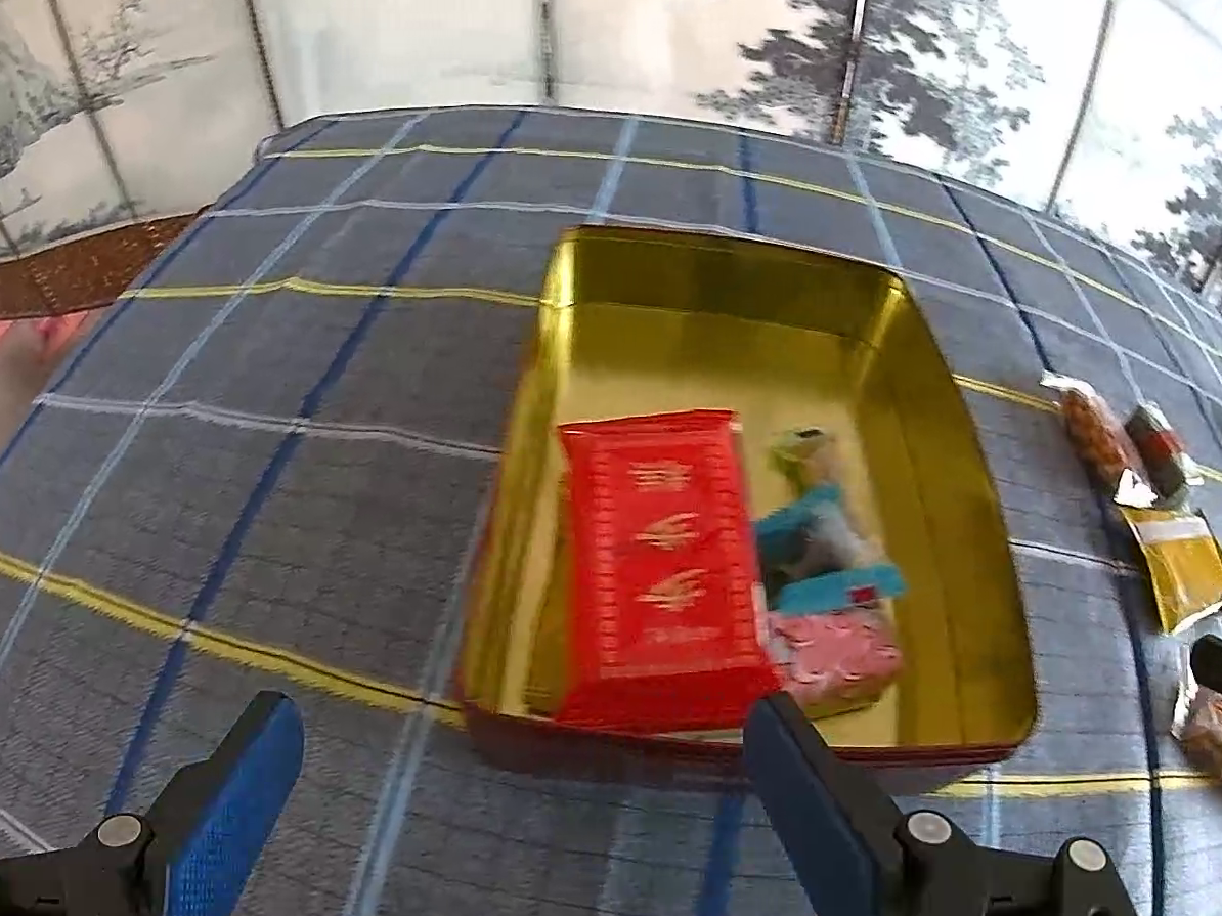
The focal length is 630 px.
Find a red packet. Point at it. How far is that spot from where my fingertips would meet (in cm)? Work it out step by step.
Where the fingertips would meet: at (522, 692), depth ≈ 13.1 cm
Red packet: at (665, 573), depth ≈ 17.1 cm
Ahead = object depth - fingertip depth = 17.1 - 13.1 = 4.0 cm
Right of the fingertips ≈ 3.9 cm
Down from the fingertips ≈ -2.2 cm
Straight-line distance = √(ahead² + right² + down²) = √(4.0² + 3.9² + (-2.2)²) = 6.0 cm
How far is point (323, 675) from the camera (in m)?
0.209
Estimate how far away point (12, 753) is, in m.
0.188
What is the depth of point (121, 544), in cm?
24.7
